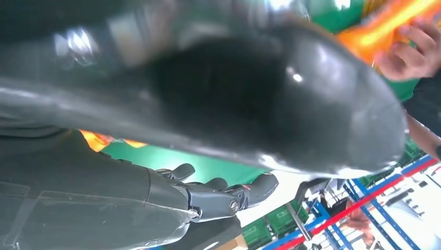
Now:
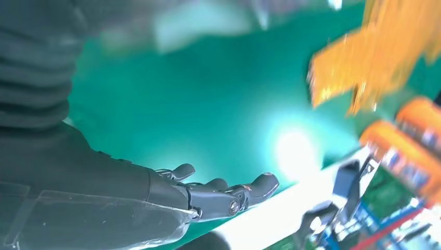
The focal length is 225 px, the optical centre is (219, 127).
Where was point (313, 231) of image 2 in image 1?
[307, 198]
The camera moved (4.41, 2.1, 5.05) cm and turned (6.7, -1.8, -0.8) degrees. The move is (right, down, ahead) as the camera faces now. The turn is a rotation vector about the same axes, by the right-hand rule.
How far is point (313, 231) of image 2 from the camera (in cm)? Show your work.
Match in image 1: (307, 198)
Lens distortion: small
With the camera's turn undone = (307, 198) rotated by (-6.7, 1.8, 0.8) degrees = (318, 231)
Disparity in x = 318 - 313 = 5 px, too small to triangulate
Estimated depth: about 93.5 cm
